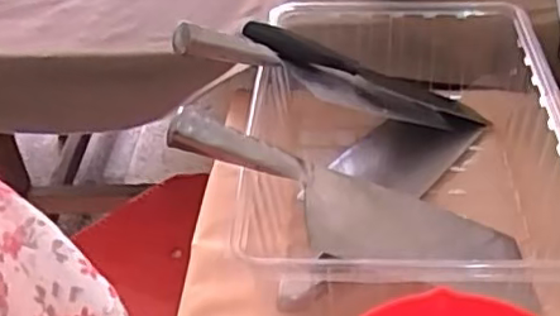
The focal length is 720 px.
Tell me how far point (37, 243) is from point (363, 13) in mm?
578

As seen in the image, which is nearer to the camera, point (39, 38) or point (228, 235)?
point (228, 235)

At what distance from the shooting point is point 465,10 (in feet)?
2.526

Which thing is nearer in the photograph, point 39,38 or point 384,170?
point 384,170

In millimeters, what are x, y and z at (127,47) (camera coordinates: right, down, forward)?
(-205, -150, 978)

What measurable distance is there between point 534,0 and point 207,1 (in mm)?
464

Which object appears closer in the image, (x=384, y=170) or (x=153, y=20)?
(x=384, y=170)

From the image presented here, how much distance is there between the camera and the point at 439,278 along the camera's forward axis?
1.578 feet

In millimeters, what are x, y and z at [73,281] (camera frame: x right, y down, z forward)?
(-76, 45, 272)

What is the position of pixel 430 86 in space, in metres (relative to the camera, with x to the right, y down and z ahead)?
(0.174, -0.083, 0.819)

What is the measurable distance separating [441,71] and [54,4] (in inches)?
22.91

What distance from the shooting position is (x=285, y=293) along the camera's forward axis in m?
0.584

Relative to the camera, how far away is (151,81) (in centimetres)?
91.9

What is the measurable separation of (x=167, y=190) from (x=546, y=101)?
643 millimetres

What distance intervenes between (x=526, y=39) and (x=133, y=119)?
482 mm

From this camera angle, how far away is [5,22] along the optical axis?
104.8 centimetres

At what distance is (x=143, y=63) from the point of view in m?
0.941

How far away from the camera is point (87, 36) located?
3.293 ft

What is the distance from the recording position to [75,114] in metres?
0.935

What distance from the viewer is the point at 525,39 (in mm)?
715

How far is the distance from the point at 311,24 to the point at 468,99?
0.203m
